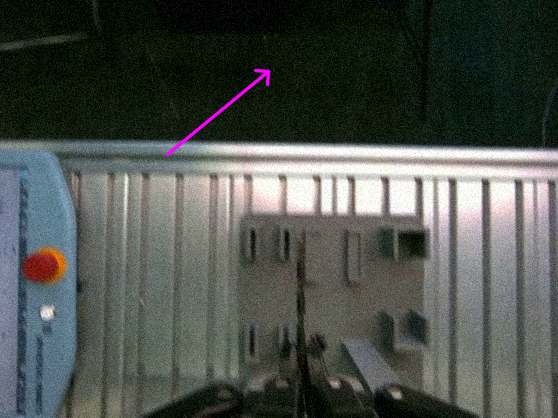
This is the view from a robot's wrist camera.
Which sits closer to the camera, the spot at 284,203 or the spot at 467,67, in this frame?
spot at 284,203
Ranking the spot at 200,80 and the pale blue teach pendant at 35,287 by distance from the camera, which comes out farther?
spot at 200,80
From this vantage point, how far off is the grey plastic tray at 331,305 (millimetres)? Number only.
387
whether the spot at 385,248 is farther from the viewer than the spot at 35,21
No.
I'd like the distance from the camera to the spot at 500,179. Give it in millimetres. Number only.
402
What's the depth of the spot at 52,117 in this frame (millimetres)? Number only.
1204
